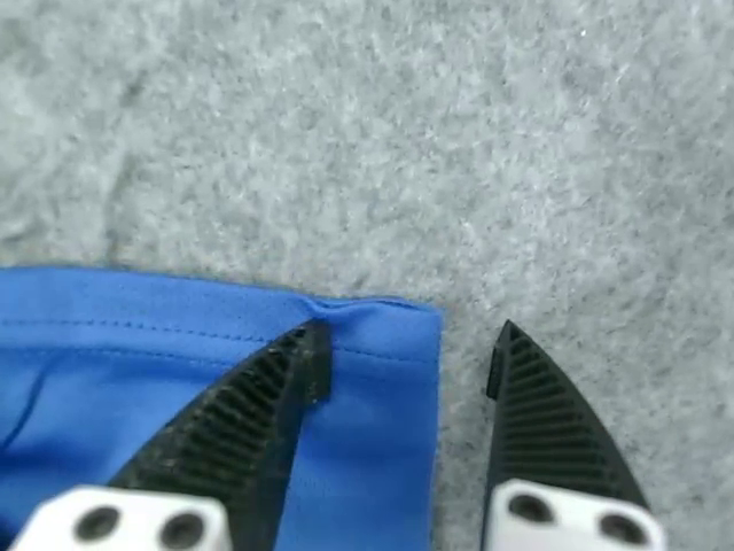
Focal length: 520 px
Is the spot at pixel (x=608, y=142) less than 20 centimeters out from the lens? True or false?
True
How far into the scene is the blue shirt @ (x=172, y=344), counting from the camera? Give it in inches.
The camera is 4.6 inches from the blue shirt @ (x=172, y=344).
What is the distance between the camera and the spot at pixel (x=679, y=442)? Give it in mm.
Approximately 136 millimeters.
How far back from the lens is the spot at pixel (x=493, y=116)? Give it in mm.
Estimated at 118 millimeters.
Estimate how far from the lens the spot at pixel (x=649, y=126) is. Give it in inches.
I'd say 4.7 inches.
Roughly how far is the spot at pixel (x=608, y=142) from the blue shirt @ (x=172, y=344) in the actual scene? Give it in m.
The distance is about 0.109 meters.
